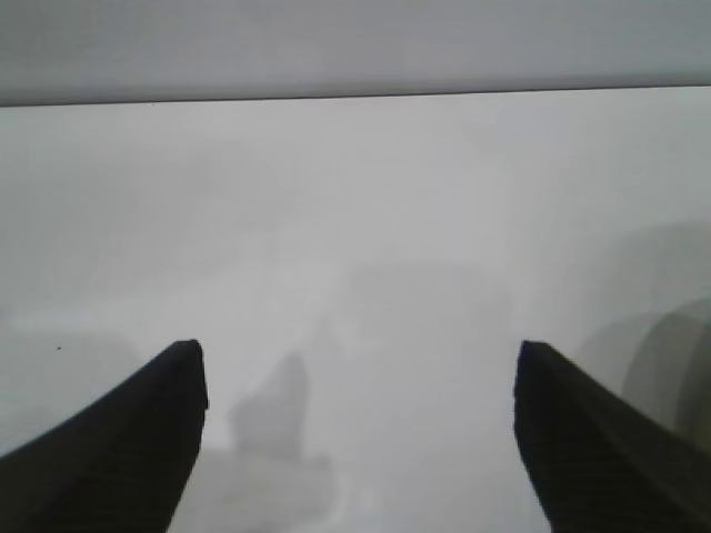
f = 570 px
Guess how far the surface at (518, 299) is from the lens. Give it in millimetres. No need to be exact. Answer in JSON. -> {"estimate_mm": 336}
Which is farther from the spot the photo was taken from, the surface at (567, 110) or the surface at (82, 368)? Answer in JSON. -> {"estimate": "surface at (567, 110)"}
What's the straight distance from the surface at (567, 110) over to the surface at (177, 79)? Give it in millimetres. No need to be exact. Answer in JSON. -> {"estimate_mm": 261}
